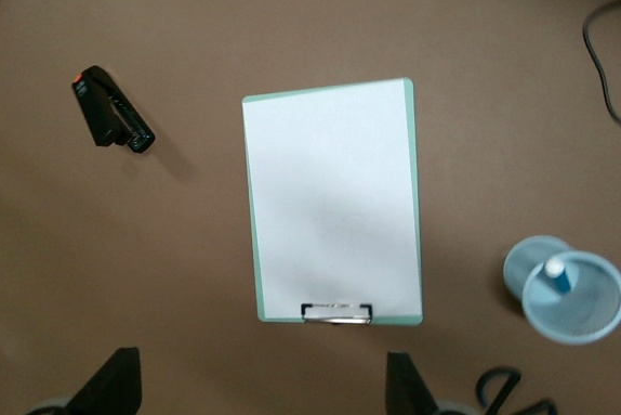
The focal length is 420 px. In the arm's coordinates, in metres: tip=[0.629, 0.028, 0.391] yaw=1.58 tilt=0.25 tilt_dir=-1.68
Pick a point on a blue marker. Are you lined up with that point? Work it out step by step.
Blue marker: at (555, 269)
Where the gripper would land: (356, 228)
Offset right in the picture: about 0.196 m
Offset up in the picture: about -0.019 m
Picture right, in the arm's axes = (cos(yaw), sin(yaw)) = (cos(1.58), sin(1.58)) = (-0.009, 1.000)
Picture up, in the arm's axes = (-sin(yaw), cos(yaw)) = (-1.000, -0.009)
Move = offset right * picture right + offset up * picture up = 0.196 * (-0.009, 1.000) + (-0.019) * (-1.000, -0.009) = (0.017, 0.196) m
New position = tip + move = (0.629, 0.028) + (0.017, 0.196) = (0.646, 0.224) m
Distance to move = sqrt(0.017^2 + 0.196^2) = 0.197 m
Lined up (within 0.02 m)? 0.197 >= 0.02, so no
